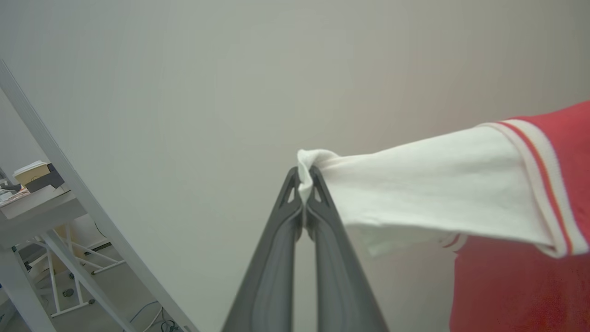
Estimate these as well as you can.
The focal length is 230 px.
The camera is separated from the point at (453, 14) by 0.279 m.
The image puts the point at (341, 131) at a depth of 0.290 m.
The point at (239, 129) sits 0.310 m from the camera.
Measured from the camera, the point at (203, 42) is 0.278 m away.
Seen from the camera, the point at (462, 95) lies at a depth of 0.279 m.
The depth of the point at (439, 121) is 0.290 m.
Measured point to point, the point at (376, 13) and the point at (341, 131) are 0.160 m apart.
